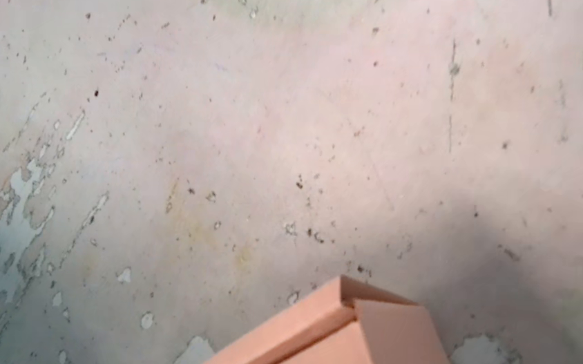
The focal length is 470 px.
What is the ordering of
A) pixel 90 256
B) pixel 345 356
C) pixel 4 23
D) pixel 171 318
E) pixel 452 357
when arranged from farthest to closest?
pixel 4 23 → pixel 90 256 → pixel 171 318 → pixel 452 357 → pixel 345 356

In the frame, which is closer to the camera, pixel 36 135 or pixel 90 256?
pixel 90 256

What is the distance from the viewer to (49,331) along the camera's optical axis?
224 mm

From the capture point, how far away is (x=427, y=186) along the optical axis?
0.131m

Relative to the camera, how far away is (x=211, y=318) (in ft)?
0.546

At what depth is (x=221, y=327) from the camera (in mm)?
162

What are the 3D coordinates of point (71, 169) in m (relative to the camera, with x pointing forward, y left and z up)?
(0.243, 0.102, 0.002)

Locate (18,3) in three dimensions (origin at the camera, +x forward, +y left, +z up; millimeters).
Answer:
(314, 150, 88)

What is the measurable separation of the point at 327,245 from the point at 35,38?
0.224m

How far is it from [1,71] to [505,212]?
0.978 ft

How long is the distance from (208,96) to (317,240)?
3.05 inches

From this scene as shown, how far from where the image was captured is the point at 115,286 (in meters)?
0.203

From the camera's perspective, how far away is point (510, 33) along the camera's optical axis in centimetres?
12.9

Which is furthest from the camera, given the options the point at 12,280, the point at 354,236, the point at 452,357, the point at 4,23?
the point at 4,23

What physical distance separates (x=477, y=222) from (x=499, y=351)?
1.26 inches

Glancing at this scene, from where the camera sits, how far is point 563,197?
109 millimetres

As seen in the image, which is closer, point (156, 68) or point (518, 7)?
point (518, 7)

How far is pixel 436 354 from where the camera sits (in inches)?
4.27

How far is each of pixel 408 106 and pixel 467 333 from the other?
0.212 feet

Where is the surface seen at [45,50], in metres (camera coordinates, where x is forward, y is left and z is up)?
(0.283, 0.125, 0.059)

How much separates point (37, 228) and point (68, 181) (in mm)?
30

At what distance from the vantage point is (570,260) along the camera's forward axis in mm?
103

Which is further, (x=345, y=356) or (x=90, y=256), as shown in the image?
(x=90, y=256)
